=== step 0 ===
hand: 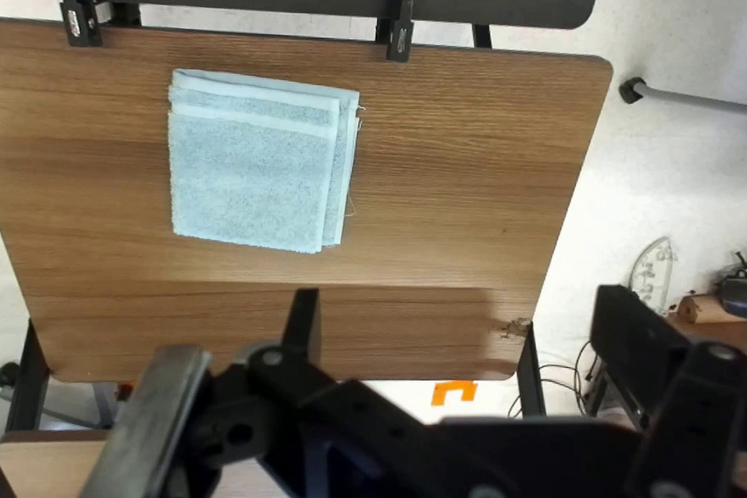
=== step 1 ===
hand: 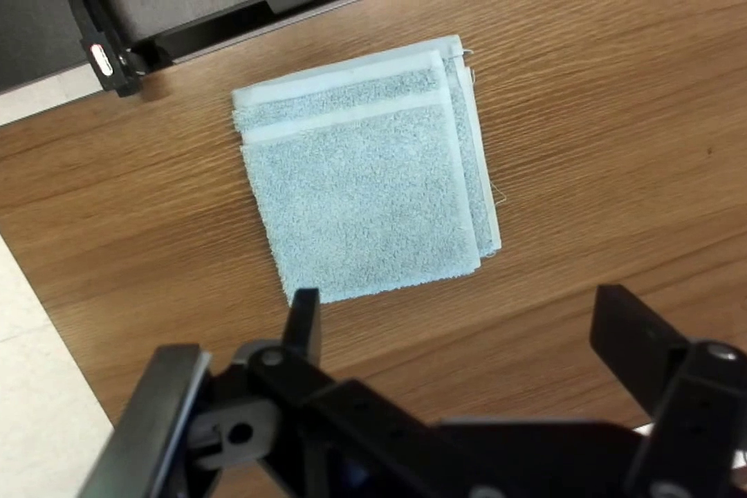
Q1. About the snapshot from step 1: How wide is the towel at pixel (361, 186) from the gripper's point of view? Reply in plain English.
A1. My estimate is 17.0 cm.

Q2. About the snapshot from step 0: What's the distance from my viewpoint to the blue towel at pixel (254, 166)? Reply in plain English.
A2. Estimated at 49.5 cm.

